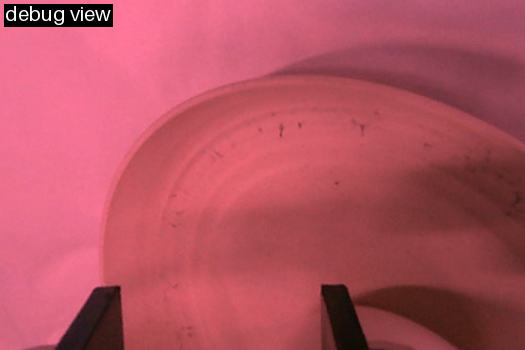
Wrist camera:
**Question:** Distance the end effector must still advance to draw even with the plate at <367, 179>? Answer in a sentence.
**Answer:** The remaining forward travel before the fingers are even with the plate at <367, 179> is 3.6 cm.

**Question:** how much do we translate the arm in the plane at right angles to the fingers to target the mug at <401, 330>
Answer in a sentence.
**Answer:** Lining up the fingers on the mug at <401, 330> means moving them 6.4 cm right and 2.4 cm down.

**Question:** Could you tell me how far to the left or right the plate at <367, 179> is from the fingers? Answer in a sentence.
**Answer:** Centering the tool tip on the plate at <367, 179> calls for a sideways translation of 5.1 cm right.

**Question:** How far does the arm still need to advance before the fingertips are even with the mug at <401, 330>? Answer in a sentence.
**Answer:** The approach depth from the fingertips to the mug at <401, 330> is about 3.2 cm.

